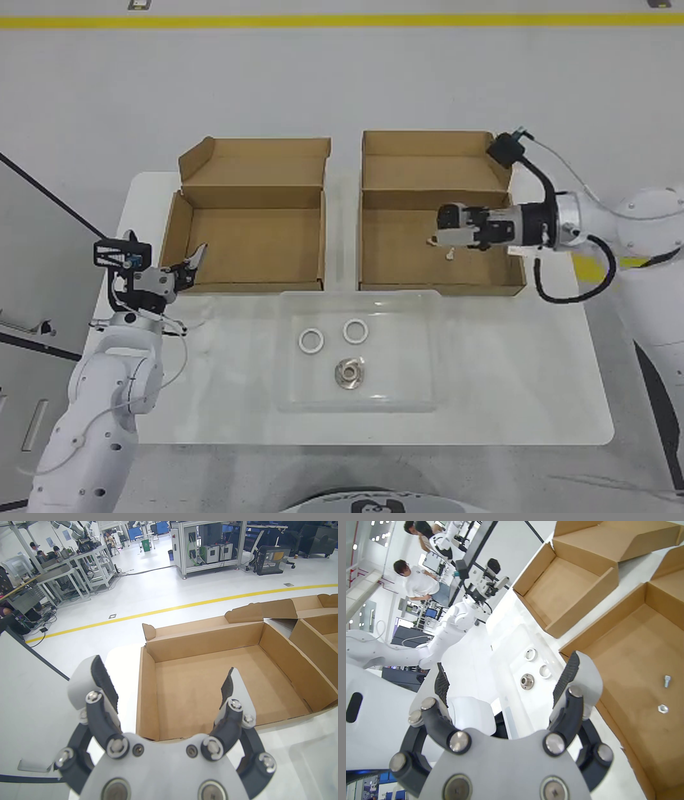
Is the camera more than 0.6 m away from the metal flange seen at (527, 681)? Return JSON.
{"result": false}
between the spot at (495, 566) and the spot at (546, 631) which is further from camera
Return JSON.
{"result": "spot at (495, 566)"}
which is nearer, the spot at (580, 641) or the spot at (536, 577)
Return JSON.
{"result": "spot at (580, 641)"}
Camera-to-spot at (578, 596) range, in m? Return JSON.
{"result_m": 0.375}
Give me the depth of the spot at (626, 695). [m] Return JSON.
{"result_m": 0.242}
